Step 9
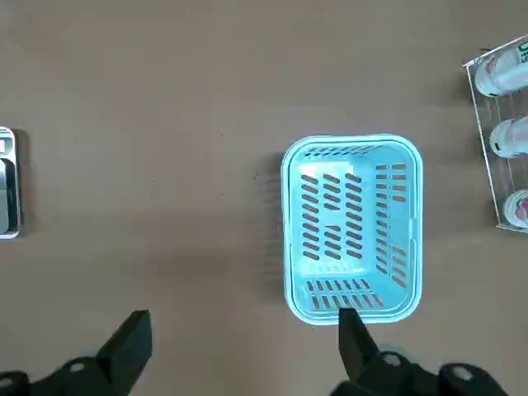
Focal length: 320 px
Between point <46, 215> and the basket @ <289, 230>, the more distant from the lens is point <46, 215>.
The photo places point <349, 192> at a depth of 595mm.
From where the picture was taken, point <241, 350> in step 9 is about 624mm away.
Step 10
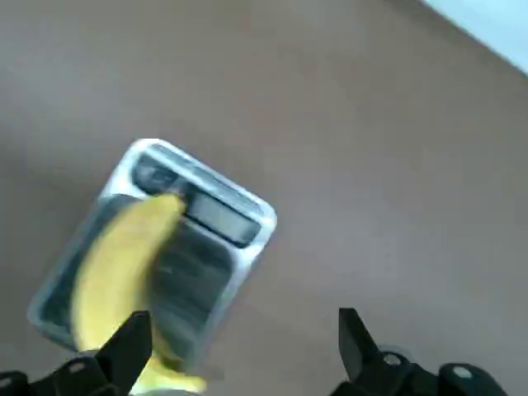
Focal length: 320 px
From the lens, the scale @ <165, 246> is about 293mm away.
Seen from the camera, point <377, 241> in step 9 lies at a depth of 588mm.
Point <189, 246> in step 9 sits 607mm from the camera.
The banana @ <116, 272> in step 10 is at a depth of 260mm.
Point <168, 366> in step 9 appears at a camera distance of 627mm.
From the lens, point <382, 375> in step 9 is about 89mm away.
